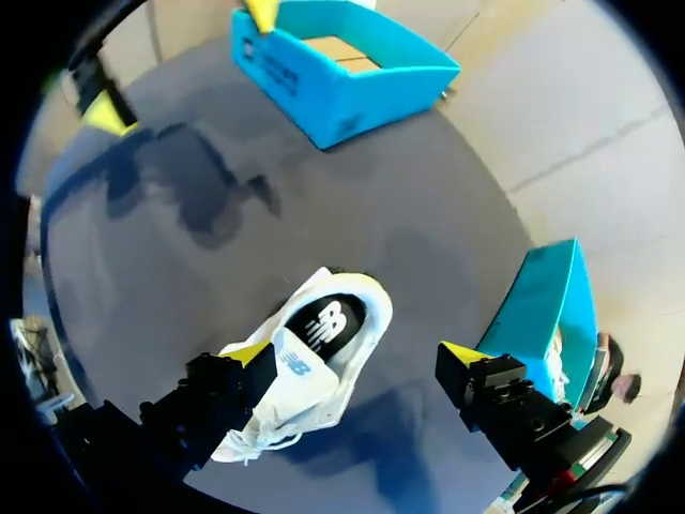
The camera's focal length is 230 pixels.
farther item, pixel x=358, y=190 vs pixel x=517, y=278 = pixel x=517, y=278
pixel x=414, y=289 to pixel x=520, y=156 straight line (centimetres) = 156.4
pixel x=186, y=238 depth value (centimetres) = 22.9
pixel x=358, y=190 distance from pixel x=170, y=321 (centimetres) = 31.5
real distance pixel x=517, y=278 to pixel x=496, y=140 (centimetres) = 136.8
pixel x=520, y=156 camera range (centimetres) = 114.6
